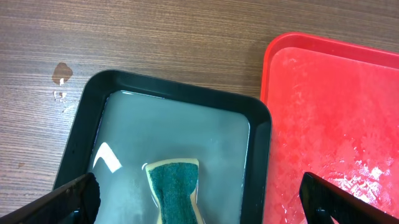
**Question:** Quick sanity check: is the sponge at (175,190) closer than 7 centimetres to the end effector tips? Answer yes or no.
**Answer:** No.

